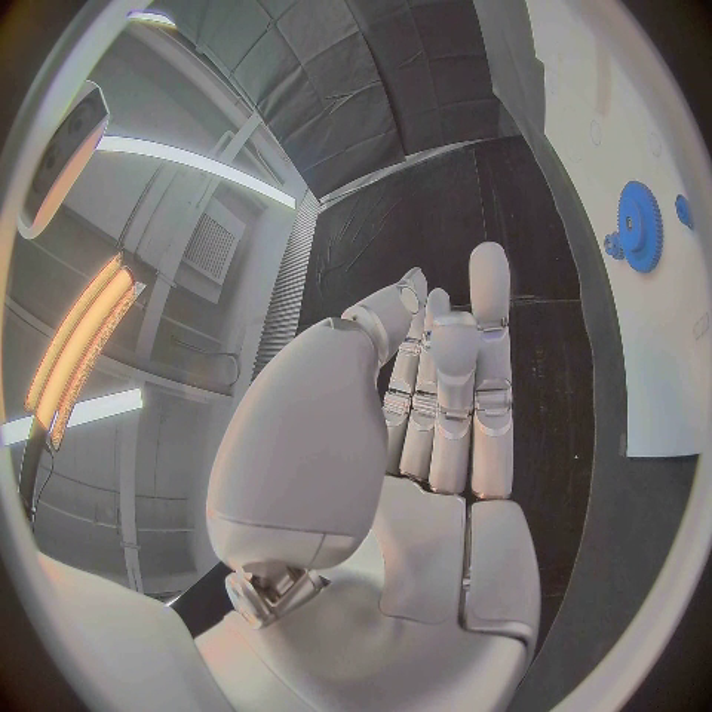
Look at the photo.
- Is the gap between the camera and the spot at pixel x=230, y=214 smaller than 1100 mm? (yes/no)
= No.
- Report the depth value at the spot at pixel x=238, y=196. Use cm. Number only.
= 160.8
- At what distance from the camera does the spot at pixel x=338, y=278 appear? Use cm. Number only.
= 103.3
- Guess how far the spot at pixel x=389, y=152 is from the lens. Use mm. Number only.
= 915
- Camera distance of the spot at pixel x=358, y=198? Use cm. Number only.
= 110.3
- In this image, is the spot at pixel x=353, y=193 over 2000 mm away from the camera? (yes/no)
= No.
